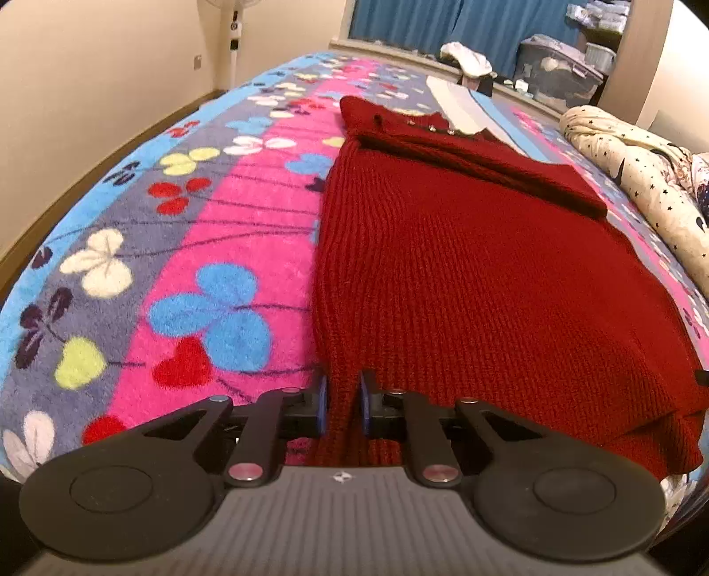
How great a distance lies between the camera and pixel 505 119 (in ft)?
2.986

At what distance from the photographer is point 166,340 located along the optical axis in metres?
0.159

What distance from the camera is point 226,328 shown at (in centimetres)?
17.3

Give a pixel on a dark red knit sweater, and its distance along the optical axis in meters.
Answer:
(465, 266), 0.240 meters

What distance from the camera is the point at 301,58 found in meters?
0.976

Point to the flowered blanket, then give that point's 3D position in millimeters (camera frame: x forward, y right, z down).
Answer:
(200,248), at (208, -99, -32)

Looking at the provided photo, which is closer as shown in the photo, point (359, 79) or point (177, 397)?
point (177, 397)

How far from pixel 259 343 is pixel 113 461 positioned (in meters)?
0.120

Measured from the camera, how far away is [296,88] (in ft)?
1.937

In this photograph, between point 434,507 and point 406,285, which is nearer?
point 434,507

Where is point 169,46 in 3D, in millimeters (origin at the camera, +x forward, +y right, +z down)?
(1119, -884, -1258)

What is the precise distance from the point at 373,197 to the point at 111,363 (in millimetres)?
234

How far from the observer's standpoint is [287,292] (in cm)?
19.7

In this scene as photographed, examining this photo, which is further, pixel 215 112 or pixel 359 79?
pixel 359 79

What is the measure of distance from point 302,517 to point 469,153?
436mm

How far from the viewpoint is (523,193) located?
0.388 m

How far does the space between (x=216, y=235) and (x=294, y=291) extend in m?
0.076

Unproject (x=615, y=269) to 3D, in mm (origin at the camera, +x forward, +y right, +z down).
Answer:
(312, 340, -34)

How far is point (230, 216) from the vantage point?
0.237m
